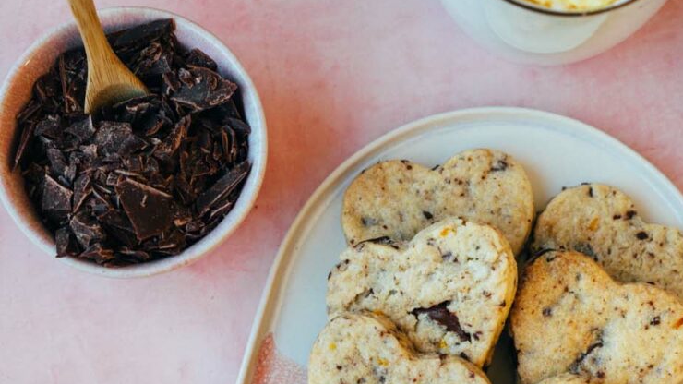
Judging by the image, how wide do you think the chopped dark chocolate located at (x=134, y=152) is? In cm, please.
Approx. 8.3 cm
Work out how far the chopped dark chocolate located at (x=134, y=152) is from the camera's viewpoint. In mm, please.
Approx. 634 mm
